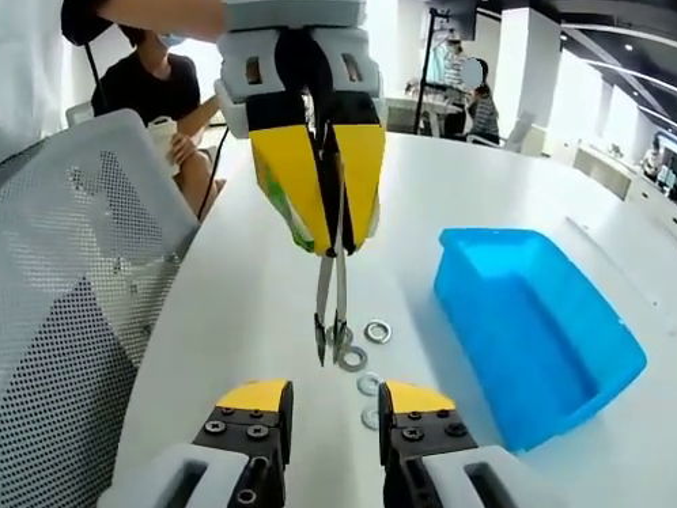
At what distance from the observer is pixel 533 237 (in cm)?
22.4

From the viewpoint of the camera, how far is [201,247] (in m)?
0.26

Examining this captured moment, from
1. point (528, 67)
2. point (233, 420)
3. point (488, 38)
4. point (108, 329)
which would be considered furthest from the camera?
point (488, 38)

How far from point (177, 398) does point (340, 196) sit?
5.86 inches

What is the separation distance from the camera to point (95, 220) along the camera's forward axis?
17.9 cm

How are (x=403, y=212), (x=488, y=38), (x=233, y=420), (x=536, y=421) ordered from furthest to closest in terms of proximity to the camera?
1. (x=488, y=38)
2. (x=403, y=212)
3. (x=536, y=421)
4. (x=233, y=420)

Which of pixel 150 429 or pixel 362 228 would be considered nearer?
pixel 362 228

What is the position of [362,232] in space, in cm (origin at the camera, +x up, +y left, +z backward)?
(0.7, -0.8, -9.2)

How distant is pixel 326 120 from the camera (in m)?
0.11

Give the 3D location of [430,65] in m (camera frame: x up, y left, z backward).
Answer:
(1.286, -0.627, -1.585)

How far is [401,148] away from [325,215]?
57.4cm

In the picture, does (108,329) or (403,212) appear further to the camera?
(403,212)

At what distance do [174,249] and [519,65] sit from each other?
4471 mm

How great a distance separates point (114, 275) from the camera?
18.6cm

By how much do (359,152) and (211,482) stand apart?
10.8cm

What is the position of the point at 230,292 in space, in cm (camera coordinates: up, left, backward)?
(-3.0, 8.5, -21.4)

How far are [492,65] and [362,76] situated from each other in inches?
190.57

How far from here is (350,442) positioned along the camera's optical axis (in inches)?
5.06

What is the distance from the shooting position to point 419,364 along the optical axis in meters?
0.17

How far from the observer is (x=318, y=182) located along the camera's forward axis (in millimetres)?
91

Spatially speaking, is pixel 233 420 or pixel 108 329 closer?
pixel 233 420

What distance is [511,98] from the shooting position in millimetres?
3079

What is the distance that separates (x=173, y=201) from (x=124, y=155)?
77 mm
